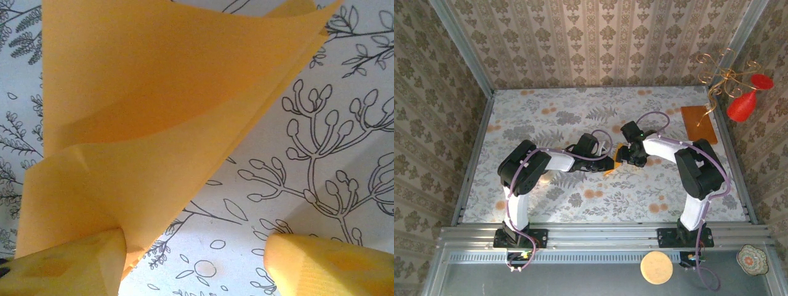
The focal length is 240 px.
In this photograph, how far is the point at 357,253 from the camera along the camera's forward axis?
0.227ft

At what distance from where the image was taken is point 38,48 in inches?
3.31

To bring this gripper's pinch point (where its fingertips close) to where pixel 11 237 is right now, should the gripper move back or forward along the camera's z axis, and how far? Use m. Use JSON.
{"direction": "forward", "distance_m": 0.023}

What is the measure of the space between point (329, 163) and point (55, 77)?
3.83 inches

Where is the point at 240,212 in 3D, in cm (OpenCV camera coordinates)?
(1.5, 2.3, 8.7)

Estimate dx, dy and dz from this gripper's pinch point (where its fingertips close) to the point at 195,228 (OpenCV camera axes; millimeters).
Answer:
(-2, -4, 0)

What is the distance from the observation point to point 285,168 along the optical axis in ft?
0.260

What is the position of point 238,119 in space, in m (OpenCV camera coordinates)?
(0.013, -0.009, 0.077)

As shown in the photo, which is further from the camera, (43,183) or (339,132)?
(43,183)

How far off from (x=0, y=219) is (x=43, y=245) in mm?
31

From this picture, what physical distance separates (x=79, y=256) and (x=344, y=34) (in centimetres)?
9.7

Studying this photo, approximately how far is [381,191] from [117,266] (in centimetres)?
9.2

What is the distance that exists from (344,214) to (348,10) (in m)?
0.062

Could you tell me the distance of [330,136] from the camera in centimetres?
7.3

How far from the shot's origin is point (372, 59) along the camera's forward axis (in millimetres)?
65

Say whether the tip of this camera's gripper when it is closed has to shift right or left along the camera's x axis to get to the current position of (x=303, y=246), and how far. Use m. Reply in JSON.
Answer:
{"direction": "right", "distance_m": 0.031}

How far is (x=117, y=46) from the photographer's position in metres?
0.077

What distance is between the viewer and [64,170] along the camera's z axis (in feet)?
0.297

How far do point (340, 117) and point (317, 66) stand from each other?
16 mm

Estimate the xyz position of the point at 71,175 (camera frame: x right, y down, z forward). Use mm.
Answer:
(-48, 10, 90)

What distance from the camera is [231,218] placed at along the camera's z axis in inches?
3.49

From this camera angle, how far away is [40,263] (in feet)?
0.219

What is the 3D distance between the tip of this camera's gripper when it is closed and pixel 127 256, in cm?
3.2

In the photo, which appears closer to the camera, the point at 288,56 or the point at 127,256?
the point at 288,56
